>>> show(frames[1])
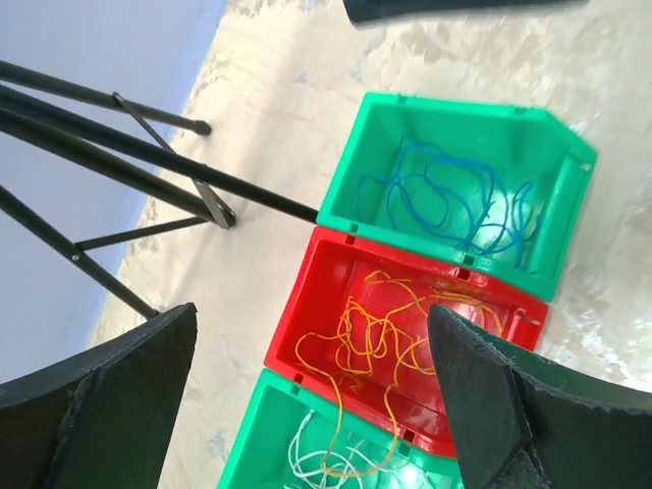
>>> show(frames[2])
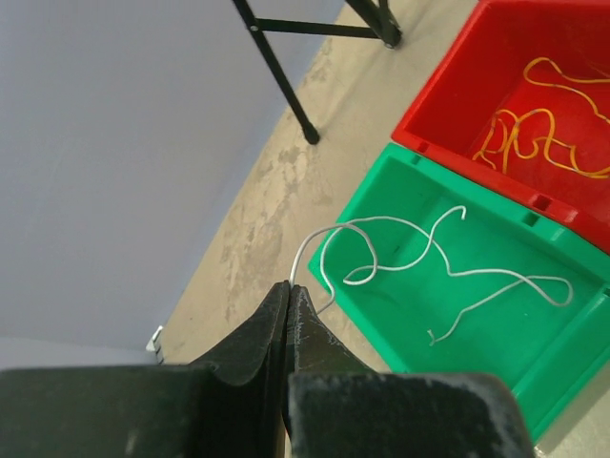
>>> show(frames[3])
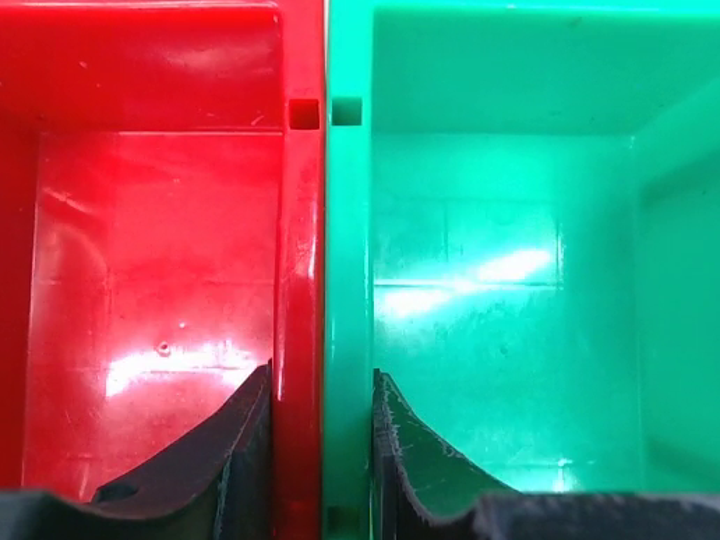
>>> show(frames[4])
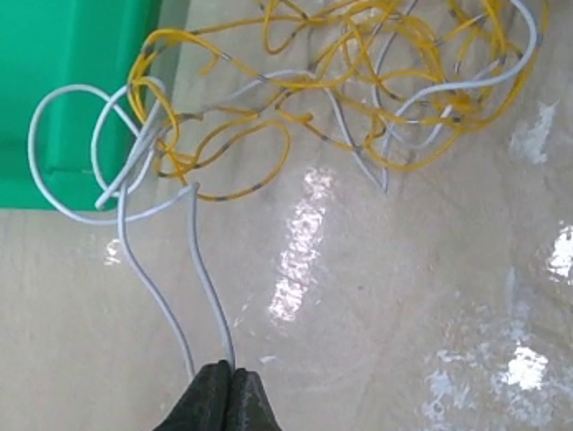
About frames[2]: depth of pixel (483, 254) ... 279mm
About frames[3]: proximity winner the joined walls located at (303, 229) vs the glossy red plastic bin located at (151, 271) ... the joined walls
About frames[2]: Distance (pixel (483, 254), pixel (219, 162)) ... 441mm
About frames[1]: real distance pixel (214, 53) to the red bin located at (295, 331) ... 429mm
